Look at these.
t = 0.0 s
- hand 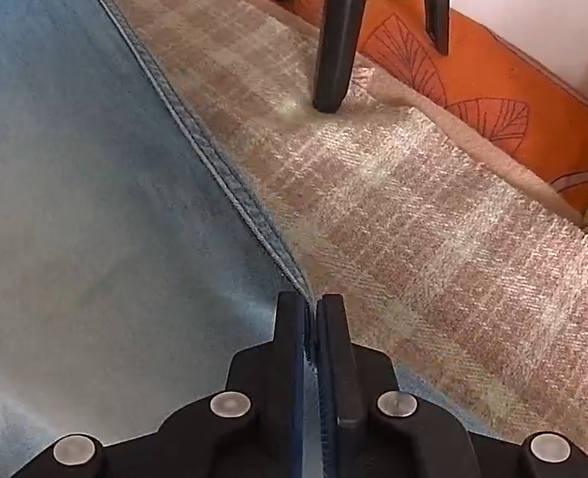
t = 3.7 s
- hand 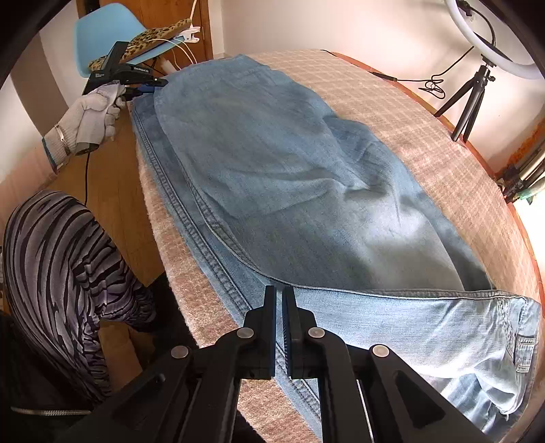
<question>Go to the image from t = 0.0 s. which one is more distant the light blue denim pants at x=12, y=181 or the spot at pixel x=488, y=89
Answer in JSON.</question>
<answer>{"answer": "spot at pixel x=488, y=89"}</answer>
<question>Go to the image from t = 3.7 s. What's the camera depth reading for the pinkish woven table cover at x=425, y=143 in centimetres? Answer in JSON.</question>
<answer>{"answer_cm": 25.8}</answer>
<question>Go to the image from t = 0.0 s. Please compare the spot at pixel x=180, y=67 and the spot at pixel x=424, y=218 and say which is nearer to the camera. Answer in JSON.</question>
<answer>{"answer": "spot at pixel x=424, y=218"}</answer>
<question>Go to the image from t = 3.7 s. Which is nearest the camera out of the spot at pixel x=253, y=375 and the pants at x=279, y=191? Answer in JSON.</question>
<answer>{"answer": "spot at pixel x=253, y=375"}</answer>
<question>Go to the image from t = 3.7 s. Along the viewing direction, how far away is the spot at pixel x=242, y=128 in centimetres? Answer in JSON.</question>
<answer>{"answer_cm": 22.6}</answer>
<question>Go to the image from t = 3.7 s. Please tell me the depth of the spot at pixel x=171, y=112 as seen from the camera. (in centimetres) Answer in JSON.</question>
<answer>{"answer_cm": 24.9}</answer>
